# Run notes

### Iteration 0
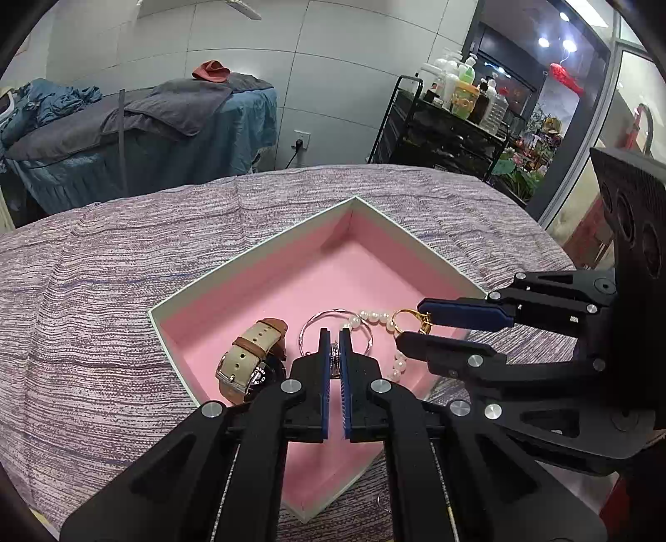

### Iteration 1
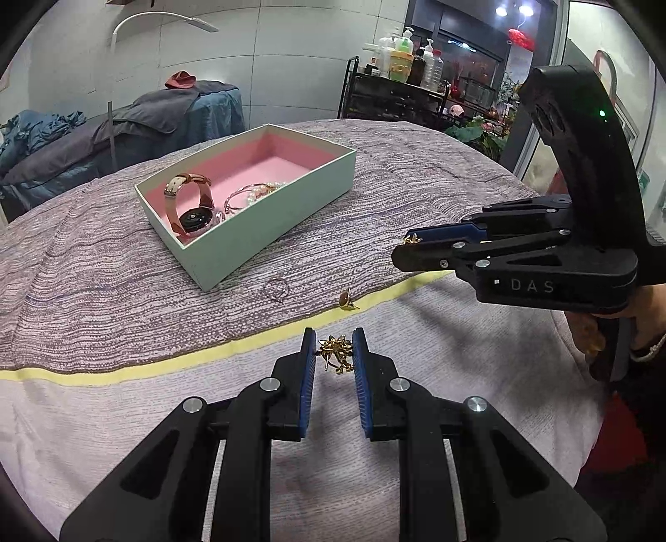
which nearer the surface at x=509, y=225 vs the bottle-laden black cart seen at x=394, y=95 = The surface at x=509, y=225.
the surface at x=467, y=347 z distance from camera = 6.1 inches.
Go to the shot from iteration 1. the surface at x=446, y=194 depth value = 11.9 inches.
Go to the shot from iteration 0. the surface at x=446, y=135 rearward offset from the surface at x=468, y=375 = 22.7 inches.
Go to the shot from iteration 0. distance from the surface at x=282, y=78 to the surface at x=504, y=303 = 51.1 inches.
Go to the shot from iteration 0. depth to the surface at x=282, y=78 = 37.8 inches.
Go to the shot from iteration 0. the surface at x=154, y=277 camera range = 7.7 inches.
